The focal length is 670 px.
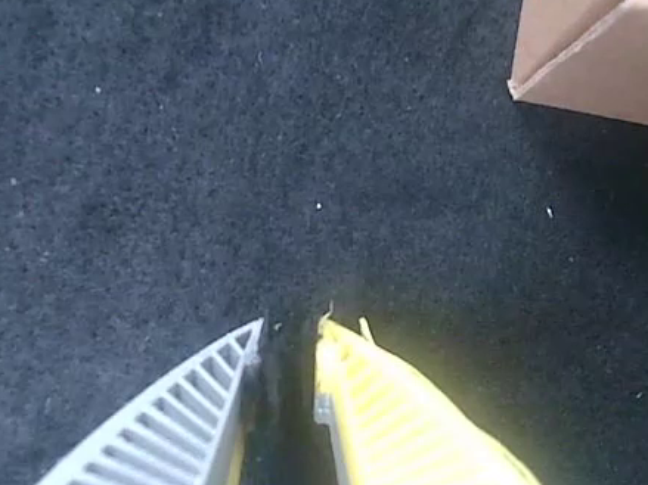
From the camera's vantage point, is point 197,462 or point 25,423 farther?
point 25,423

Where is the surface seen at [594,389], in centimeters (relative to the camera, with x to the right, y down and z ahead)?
(5.5, 3.0, 13.5)

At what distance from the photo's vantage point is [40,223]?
0.136 m

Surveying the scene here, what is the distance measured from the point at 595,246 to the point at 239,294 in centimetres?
7.3

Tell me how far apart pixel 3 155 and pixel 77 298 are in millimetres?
33

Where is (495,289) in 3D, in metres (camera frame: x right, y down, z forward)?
(0.035, 0.010, 0.136)

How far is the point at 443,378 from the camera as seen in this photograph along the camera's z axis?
0.135 metres

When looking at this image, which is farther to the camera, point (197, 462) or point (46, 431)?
point (46, 431)

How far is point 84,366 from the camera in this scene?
13.4 cm

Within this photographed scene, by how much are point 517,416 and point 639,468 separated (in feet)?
0.087

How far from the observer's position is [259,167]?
0.138 metres

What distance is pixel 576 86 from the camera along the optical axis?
121 mm

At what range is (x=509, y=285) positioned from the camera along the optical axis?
0.136 meters

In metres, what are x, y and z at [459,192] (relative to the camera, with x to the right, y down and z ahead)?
(0.028, -0.010, 0.138)

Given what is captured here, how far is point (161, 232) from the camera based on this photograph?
5.37 inches

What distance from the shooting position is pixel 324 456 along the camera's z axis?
132 millimetres

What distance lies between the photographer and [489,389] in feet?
0.441

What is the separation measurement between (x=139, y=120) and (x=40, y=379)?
5.5 cm

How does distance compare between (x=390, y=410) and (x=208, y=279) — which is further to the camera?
(x=208, y=279)

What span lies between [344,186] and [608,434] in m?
0.073
